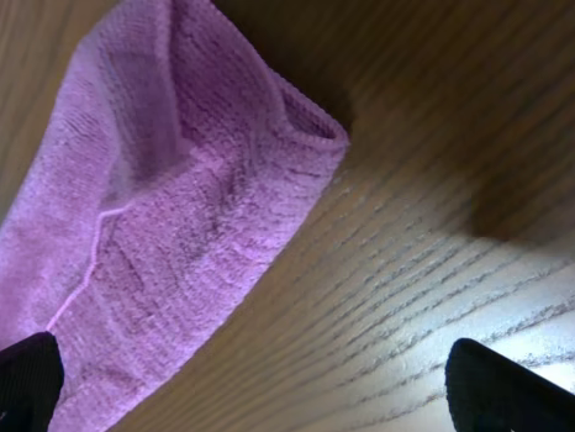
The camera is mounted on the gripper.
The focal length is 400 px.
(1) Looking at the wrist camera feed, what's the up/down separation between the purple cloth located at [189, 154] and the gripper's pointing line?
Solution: up: 34 millimetres
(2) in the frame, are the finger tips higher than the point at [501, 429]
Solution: yes
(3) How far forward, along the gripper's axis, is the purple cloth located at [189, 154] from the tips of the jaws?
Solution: 62 millimetres
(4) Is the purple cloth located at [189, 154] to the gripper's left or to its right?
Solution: left
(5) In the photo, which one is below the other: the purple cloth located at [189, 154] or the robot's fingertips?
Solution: the robot's fingertips
